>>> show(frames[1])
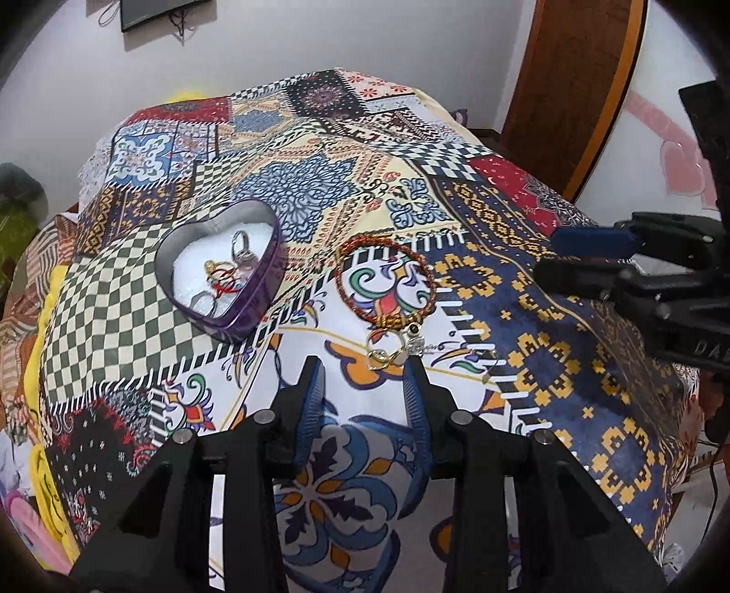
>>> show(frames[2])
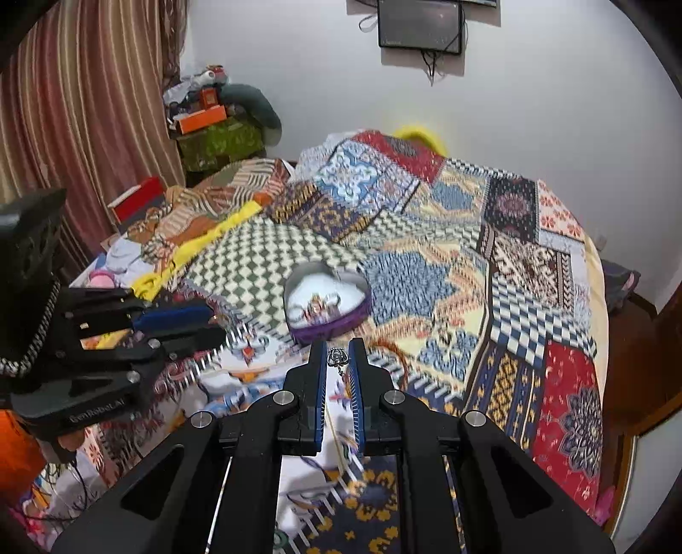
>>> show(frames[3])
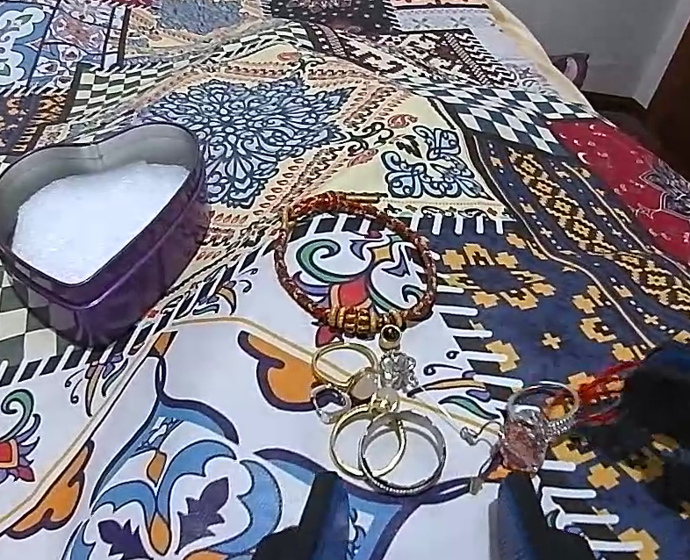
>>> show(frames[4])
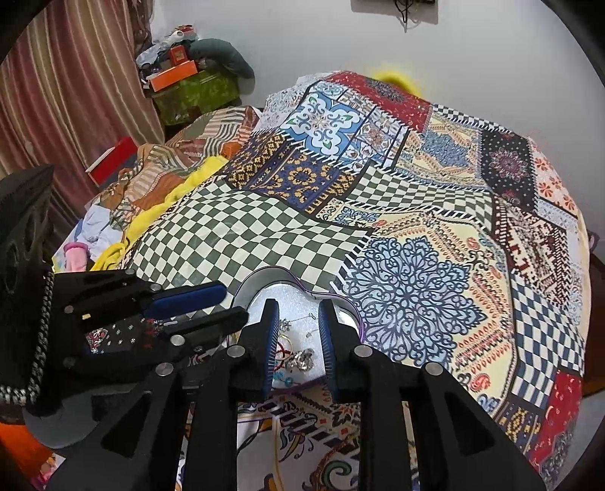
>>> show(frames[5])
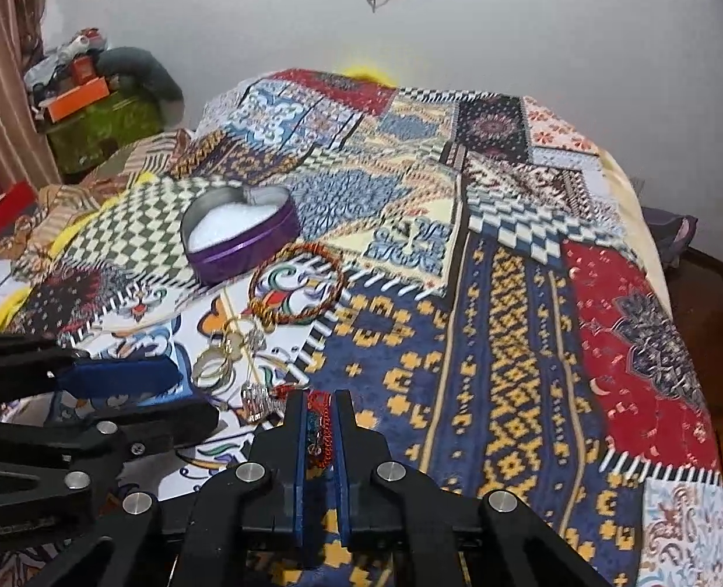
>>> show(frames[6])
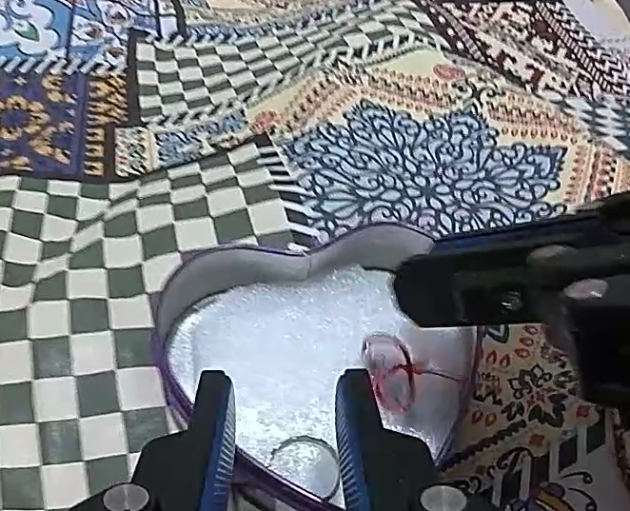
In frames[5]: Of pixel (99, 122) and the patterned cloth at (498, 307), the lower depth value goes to the patterned cloth at (498, 307).
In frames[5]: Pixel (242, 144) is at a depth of 0.508m.
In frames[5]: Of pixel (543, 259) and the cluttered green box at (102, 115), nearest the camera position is pixel (543, 259).
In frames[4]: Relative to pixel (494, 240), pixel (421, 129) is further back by 0.200m.
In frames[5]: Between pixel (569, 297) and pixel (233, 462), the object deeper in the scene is pixel (569, 297).
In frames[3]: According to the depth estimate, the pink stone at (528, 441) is 0.134m from the camera.
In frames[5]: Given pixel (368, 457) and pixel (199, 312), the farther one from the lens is pixel (199, 312).
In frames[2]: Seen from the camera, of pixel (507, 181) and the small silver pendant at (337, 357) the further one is pixel (507, 181).
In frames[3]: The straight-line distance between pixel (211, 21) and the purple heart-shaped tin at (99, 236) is 0.474m.
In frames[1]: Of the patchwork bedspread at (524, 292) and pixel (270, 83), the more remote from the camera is pixel (270, 83).
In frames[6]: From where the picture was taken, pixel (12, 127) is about 0.293m away.
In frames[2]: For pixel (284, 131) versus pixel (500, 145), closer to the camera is pixel (500, 145).
